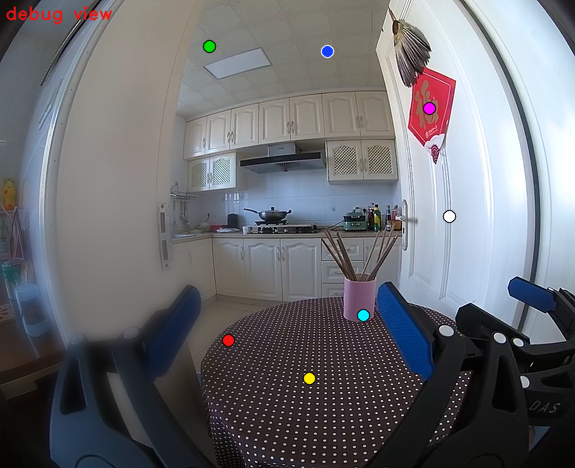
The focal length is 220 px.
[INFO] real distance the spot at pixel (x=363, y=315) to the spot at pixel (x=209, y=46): 194.1 cm
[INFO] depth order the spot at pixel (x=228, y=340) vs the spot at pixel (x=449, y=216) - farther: the spot at pixel (x=449, y=216)
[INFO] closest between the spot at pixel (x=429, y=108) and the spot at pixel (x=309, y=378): the spot at pixel (x=309, y=378)
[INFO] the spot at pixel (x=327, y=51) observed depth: 142.4 cm
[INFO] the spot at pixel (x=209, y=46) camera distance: 124.9 cm
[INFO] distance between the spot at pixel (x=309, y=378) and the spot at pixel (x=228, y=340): 20.4 cm
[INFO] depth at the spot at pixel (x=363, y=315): 48.3 cm
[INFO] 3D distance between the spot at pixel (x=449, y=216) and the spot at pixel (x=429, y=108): 38.9 cm
